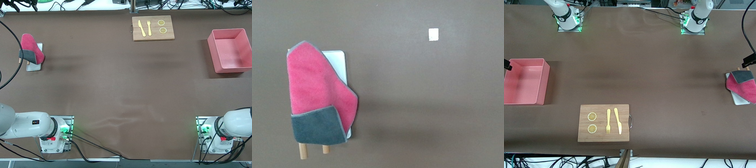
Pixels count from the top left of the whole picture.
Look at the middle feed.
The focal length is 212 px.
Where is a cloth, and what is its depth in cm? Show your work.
Location: (316, 83)
Edge pixels: (319, 51), (327, 145)
Apparent span = √((327 − 319)² + (145 − 51)²) = 94 px
Real span ≈ 21.4 cm
Depth = focal length × real span / apparent span = 212 × 21.4 / 94 = 48.3 cm
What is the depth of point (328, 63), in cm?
48.6
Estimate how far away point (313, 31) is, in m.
0.55
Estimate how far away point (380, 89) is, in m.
0.57
